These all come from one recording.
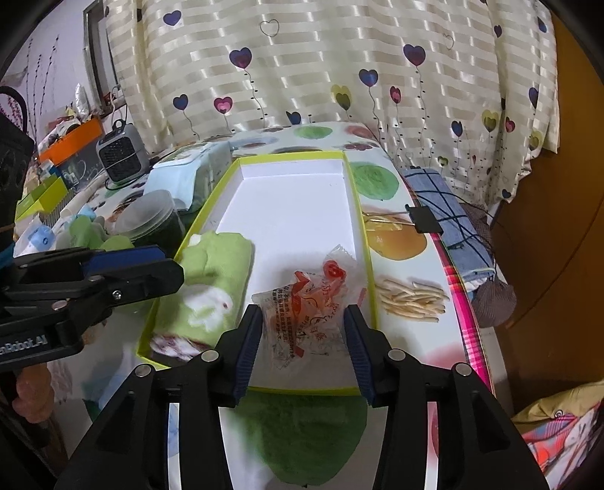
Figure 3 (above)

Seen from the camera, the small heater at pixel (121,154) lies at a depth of 365mm.
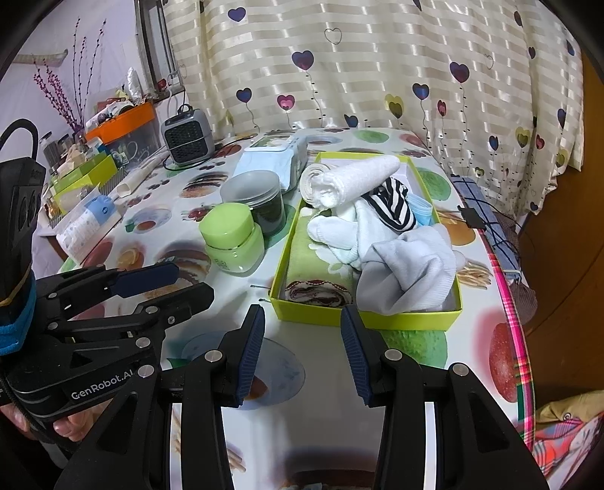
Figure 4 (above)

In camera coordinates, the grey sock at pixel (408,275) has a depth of 134mm.
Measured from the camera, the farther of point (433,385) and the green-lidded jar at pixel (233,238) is the green-lidded jar at pixel (233,238).
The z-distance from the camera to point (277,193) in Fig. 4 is 247mm.
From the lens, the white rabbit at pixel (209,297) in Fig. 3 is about 144mm away.
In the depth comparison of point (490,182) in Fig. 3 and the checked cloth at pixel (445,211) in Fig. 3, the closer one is the checked cloth at pixel (445,211) in Fig. 3.
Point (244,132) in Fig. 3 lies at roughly 526mm from the camera.
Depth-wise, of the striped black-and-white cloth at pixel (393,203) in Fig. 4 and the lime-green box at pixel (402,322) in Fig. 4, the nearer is the lime-green box.
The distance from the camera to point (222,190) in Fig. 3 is 262mm.
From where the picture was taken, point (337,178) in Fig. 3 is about 300mm away.
